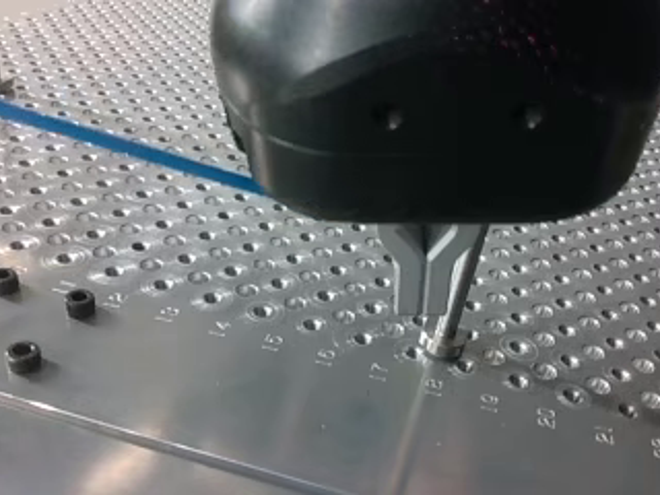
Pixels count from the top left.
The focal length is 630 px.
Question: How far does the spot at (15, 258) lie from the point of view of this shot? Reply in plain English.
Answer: Approximately 25.2 centimetres.

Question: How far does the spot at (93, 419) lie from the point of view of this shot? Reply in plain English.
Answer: Approximately 19.1 centimetres.

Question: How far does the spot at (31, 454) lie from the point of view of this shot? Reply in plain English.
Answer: Approximately 17.8 centimetres.

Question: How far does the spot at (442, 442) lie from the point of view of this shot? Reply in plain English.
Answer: Approximately 20.0 centimetres.

